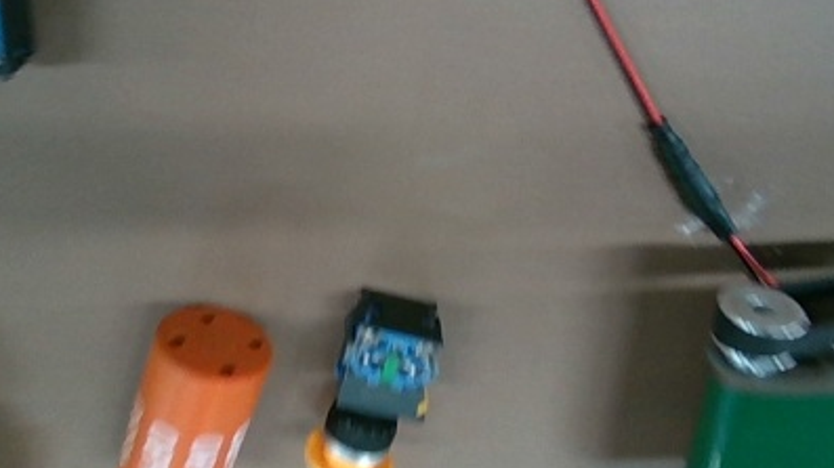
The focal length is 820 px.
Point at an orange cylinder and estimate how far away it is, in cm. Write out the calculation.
Position in the image: (209, 366)
Endpoints: (138, 401), (243, 436)
Apparent size = √((243 − 138)² + (436 − 401)²) = 111 px
Physical size ≈ 4.2 cm
Depth = focal length × physical size ÷ apparent size = 820 × 4.2 ÷ 111 = 31.0 cm
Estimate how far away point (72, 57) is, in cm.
27.8
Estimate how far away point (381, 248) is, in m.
0.32
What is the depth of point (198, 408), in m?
0.30
